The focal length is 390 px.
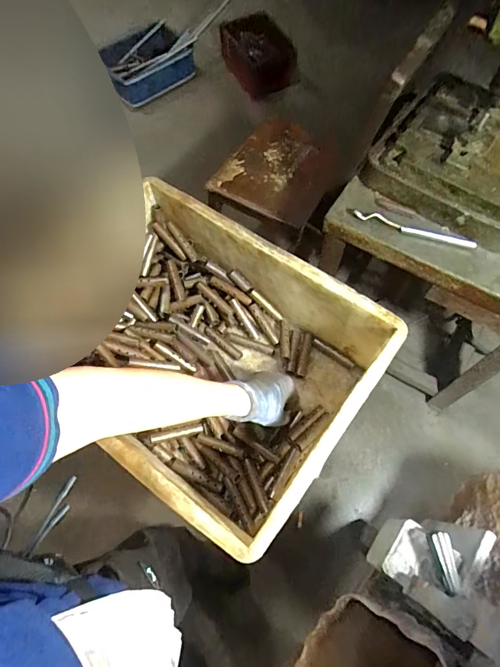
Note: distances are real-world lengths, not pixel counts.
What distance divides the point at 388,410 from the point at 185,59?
1948 mm

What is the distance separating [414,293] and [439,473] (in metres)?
0.637

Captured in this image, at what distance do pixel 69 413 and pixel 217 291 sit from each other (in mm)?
393

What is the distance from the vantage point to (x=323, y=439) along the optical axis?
449mm

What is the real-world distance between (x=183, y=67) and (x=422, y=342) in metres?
1.820

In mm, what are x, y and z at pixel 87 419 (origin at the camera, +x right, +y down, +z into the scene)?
(-142, 75, 345)

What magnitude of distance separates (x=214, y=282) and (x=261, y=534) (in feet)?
1.307

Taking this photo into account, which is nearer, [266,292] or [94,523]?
[266,292]

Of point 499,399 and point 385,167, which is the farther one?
point 499,399

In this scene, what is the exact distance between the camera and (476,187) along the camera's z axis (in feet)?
2.475

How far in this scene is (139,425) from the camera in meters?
0.399

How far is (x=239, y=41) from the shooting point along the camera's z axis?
194.4 centimetres

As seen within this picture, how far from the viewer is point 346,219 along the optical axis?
2.725 ft

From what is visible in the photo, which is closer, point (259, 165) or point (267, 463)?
point (267, 463)

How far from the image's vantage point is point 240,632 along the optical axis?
102.9cm

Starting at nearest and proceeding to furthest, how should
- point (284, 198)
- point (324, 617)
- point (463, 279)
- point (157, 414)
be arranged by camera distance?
1. point (157, 414)
2. point (324, 617)
3. point (463, 279)
4. point (284, 198)

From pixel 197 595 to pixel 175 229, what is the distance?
0.983m

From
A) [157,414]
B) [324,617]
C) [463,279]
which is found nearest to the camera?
[157,414]

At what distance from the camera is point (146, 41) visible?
192.9 cm

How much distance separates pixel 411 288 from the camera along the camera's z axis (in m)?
1.463

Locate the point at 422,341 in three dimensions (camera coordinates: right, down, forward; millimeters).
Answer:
(611, 29, 1398)

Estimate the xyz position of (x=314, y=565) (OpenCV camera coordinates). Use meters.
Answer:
(0.178, 0.639, 1.086)

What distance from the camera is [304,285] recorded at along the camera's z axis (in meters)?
0.573
